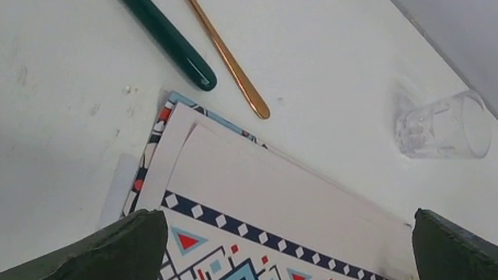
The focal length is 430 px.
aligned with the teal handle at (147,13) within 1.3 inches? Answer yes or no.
no
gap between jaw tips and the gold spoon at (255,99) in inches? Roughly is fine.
around 7 inches
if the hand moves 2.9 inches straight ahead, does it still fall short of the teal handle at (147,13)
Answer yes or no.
yes
